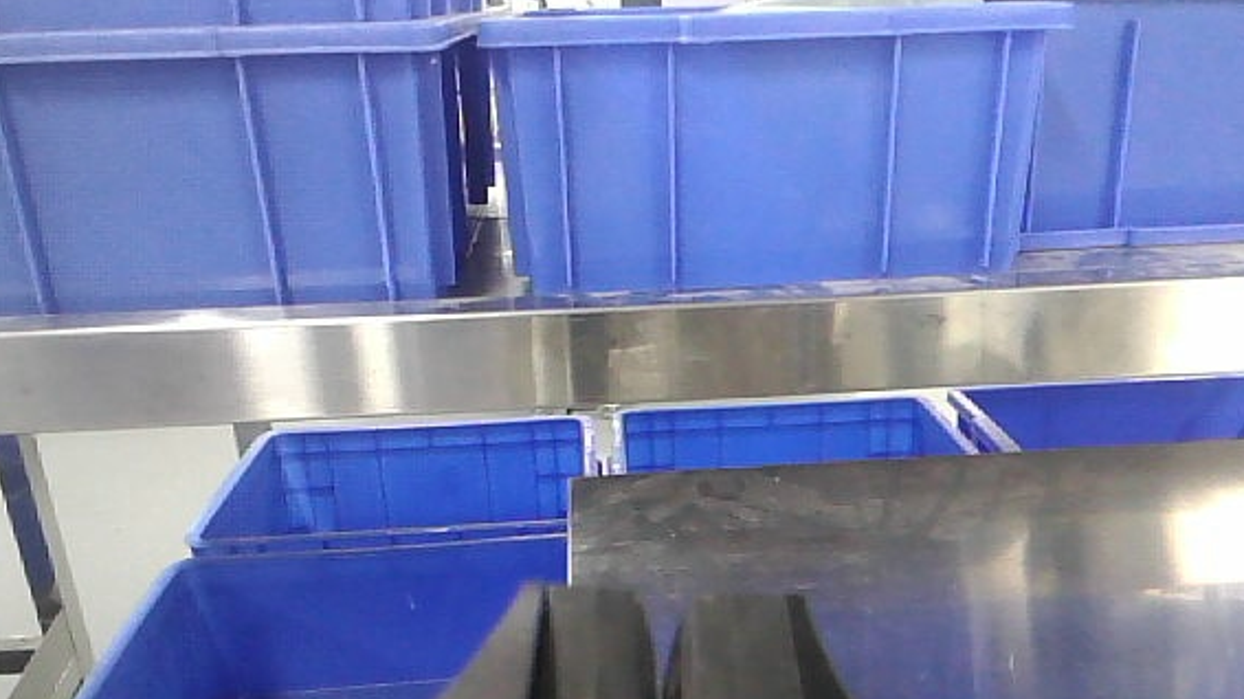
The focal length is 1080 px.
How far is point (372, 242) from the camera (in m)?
0.650
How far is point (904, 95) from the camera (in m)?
0.648
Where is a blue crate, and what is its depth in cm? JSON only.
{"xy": [689, 148], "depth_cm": 65.2}
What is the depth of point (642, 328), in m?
0.622
